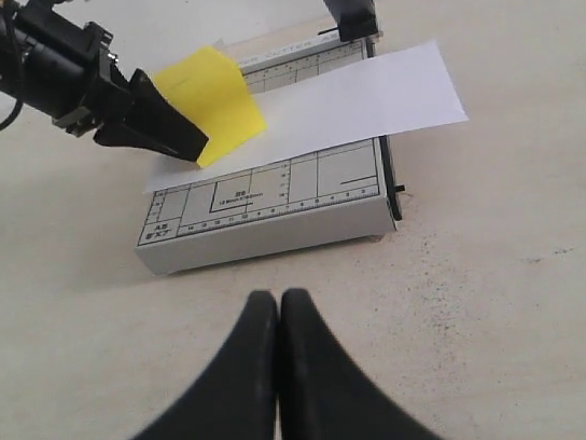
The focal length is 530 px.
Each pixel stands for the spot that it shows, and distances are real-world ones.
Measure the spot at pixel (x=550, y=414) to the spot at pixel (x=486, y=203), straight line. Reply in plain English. Approximately 0.136 m.
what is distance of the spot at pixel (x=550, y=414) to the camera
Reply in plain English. Somewhere near 0.247 m.
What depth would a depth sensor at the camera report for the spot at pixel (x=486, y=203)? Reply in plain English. 0.342 m.
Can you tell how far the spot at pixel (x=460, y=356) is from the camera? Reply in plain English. It's roughly 0.279 m from the lens.
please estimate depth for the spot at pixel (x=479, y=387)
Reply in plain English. Close to 0.265 m.
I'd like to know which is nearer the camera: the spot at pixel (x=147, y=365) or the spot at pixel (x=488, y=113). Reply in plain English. the spot at pixel (x=147, y=365)
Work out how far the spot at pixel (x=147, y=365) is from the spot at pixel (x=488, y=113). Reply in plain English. I get 0.301 m.
